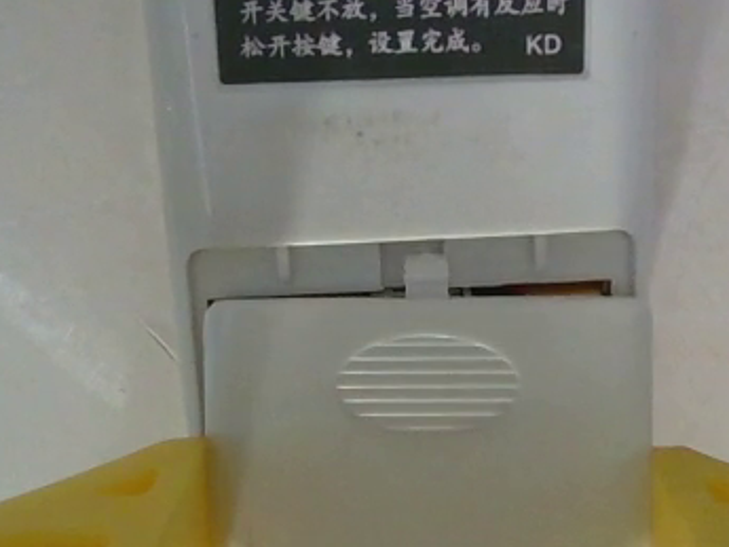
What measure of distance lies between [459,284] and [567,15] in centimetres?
2.9

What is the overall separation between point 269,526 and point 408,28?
5.3 cm

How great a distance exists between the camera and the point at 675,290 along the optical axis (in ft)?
0.348

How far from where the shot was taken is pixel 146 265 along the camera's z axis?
0.346 ft

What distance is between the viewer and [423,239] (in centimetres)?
8.5

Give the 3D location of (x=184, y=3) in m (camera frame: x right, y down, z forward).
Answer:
(-0.017, -0.026, 0.080)

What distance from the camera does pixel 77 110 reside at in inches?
3.97

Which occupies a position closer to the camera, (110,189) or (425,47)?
(425,47)

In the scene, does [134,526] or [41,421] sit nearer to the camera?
[134,526]

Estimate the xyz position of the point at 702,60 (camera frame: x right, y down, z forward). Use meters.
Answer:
(0.042, -0.027, 0.099)

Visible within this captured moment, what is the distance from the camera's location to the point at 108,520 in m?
0.077

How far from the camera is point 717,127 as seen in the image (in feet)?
0.331

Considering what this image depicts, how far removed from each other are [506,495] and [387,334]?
0.068 feet

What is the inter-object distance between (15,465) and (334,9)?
7.3 centimetres

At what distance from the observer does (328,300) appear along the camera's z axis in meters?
0.087

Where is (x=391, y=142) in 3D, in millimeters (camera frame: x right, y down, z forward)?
(3, -13, 82)

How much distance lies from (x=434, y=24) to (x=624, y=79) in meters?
0.021

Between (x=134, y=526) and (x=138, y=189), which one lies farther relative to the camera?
(x=138, y=189)

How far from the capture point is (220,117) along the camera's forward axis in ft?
0.272

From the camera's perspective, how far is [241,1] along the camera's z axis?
0.079 m
